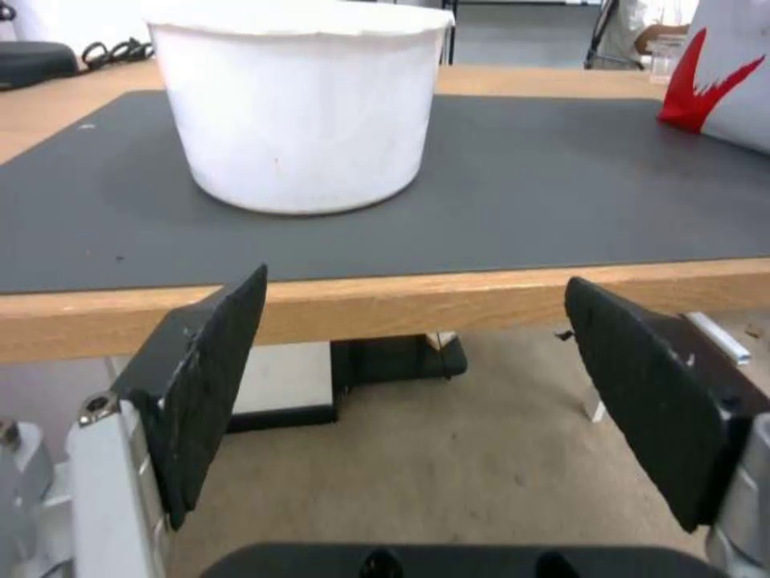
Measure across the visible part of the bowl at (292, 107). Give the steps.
Real size: about 18.0 cm
Opposite edges: (171, 107), (431, 107)
Size in pixels = 431 - 171 = 260 px
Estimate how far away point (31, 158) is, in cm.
33.2
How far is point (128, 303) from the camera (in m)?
0.206
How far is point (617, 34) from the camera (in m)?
1.990
